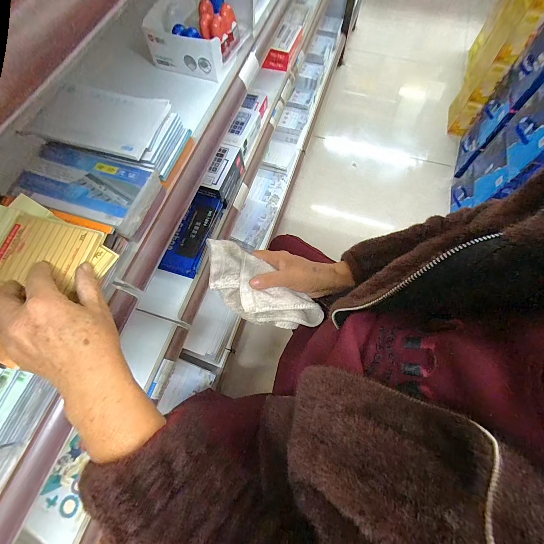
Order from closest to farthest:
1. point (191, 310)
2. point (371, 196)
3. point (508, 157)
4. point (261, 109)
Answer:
point (191, 310) → point (261, 109) → point (508, 157) → point (371, 196)

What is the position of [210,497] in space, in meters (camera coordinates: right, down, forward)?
(-0.050, 0.185, 0.224)

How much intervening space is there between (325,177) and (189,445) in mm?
1360

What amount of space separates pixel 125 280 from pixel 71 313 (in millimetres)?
140

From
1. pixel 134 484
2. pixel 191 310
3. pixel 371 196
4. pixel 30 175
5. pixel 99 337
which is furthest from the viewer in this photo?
pixel 371 196

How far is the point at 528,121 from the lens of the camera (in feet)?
3.077

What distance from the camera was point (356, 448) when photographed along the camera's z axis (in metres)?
0.162

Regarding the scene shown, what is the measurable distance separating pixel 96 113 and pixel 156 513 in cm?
48.0

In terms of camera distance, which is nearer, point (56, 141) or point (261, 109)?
point (56, 141)

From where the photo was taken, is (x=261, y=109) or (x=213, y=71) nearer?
(x=213, y=71)

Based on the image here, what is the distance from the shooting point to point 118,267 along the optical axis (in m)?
0.368

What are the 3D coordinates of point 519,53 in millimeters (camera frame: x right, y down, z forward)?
(1084, -957, 1197)

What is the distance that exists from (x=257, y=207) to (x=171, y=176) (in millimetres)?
605

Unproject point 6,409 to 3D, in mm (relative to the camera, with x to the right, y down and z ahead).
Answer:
(-270, 139, 277)

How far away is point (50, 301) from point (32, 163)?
274 millimetres

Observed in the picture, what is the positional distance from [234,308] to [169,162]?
239 millimetres

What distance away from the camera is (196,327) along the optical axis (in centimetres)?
78.6

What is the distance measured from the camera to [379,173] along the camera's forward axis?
55.16 inches

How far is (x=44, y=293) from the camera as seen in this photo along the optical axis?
0.781 ft

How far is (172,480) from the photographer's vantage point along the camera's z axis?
21.2 cm

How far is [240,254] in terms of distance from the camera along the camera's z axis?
388 mm

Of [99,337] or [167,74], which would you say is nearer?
[99,337]

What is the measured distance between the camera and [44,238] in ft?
1.009
